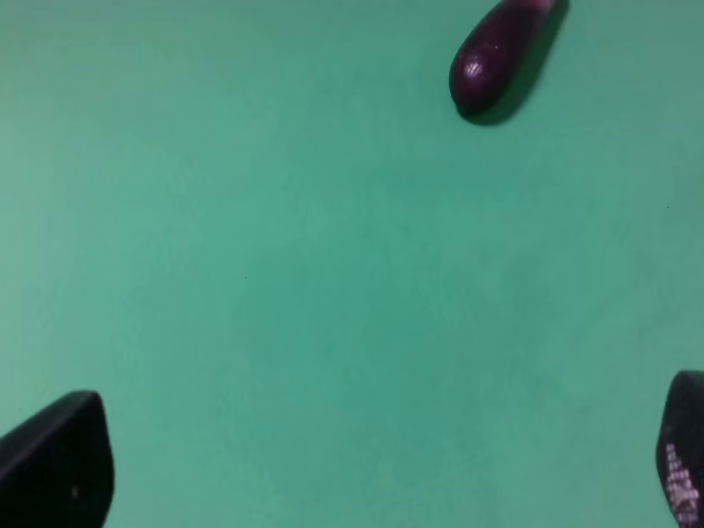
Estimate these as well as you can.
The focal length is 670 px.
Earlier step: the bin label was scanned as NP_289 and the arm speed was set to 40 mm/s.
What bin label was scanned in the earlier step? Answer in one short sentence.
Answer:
The scanned bin label was NP_289.
What's the distance to the eggplant near 495,56 from the camera position, in centimetres? No need to be exact. Digits only.
Answer:
40
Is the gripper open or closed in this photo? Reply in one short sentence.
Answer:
The gripper is open.
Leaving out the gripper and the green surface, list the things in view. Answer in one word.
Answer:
Eggplant
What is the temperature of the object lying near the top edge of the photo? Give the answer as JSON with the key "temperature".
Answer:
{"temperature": "can't tell from the photo"}
